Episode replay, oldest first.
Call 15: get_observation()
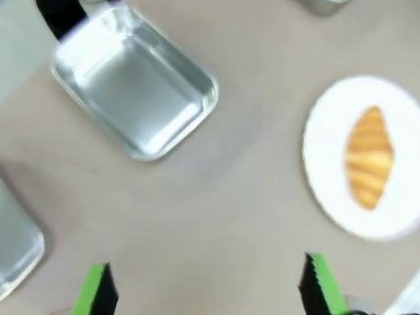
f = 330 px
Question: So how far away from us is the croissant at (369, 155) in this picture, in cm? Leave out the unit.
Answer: 38.4

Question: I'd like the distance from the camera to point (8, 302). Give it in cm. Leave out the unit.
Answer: 35.7

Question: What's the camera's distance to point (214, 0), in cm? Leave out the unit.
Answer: 44.9

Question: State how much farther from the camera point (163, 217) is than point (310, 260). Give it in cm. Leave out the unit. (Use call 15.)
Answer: 26.3

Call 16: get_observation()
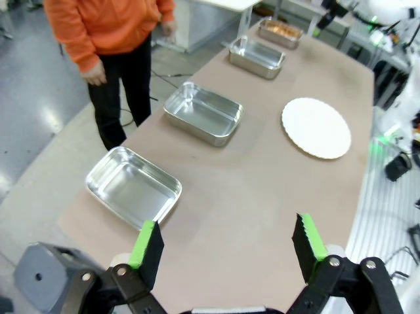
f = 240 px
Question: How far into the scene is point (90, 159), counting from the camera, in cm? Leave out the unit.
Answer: 156.3

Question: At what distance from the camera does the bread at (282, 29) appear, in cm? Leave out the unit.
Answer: 91.5

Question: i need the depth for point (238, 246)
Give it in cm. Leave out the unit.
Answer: 46.3

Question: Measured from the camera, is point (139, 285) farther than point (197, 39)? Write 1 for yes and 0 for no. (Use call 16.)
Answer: 0

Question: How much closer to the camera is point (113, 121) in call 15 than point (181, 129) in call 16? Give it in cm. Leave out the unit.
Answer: 18.8

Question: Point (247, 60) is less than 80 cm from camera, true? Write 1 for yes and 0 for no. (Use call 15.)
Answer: 1

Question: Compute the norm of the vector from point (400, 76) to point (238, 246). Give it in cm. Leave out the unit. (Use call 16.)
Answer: 209.4

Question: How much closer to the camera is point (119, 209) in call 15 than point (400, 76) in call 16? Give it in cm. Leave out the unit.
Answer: 109.1

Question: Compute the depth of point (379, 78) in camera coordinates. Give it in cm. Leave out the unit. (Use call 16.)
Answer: 180.9

